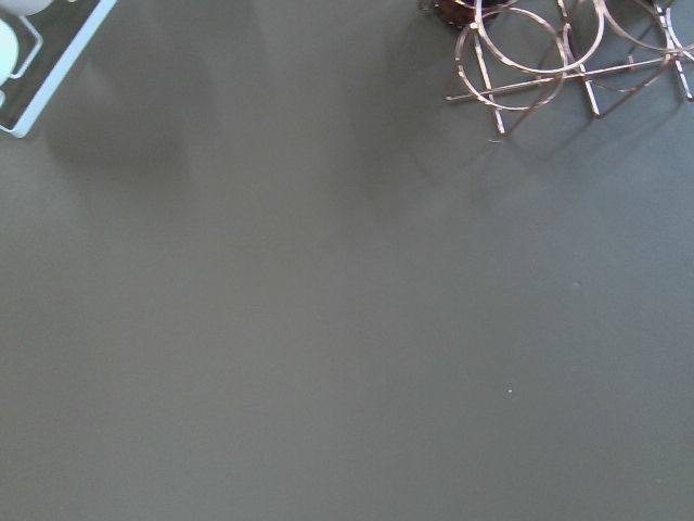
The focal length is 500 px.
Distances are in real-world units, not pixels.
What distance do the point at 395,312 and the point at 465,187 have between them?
129mm

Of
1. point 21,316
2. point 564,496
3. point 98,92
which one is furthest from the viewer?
point 98,92

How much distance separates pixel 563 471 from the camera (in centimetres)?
40.9

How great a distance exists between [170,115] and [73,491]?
336 millimetres

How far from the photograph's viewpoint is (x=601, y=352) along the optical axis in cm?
42.5

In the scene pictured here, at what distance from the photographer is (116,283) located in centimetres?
44.4

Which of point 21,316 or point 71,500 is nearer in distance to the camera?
point 71,500

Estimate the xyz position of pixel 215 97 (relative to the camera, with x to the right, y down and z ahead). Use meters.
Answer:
(-0.124, -0.156, 0.473)

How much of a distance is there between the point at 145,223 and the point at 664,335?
460 millimetres

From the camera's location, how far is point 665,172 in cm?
45.2

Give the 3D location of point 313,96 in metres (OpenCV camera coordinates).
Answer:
(-0.031, -0.156, 0.472)

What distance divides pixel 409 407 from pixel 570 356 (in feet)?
0.469

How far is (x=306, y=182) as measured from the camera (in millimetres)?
457

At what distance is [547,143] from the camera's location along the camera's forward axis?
45.9cm

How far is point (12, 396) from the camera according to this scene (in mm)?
429

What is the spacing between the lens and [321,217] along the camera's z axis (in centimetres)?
45.1

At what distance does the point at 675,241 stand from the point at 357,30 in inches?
13.63

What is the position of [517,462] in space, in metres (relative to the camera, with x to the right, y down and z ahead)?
(0.139, 0.162, 0.411)

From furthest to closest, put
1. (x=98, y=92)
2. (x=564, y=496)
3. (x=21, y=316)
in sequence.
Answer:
1. (x=98, y=92)
2. (x=21, y=316)
3. (x=564, y=496)

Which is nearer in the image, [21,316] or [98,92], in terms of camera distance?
[21,316]

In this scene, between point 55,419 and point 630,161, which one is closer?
point 55,419

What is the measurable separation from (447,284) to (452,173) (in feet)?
0.335

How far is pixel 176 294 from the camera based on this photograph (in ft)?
1.448
